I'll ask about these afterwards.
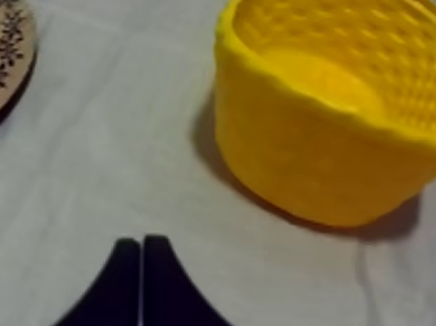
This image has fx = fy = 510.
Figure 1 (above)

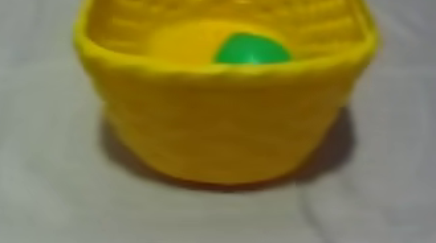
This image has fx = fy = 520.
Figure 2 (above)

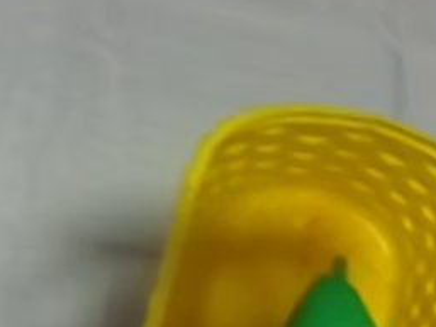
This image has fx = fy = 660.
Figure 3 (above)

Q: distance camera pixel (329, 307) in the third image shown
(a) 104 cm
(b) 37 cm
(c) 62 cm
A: b
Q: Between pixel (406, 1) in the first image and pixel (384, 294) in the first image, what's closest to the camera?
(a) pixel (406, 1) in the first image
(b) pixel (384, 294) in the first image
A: b
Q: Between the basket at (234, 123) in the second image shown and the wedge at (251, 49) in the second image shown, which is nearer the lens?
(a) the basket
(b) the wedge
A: a
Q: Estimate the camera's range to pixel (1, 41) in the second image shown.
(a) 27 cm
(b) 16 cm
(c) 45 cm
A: c
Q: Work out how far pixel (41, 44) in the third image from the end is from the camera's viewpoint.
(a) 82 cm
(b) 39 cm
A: b
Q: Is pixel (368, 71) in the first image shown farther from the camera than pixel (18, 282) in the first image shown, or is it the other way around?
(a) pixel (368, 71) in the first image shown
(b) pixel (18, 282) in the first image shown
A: a
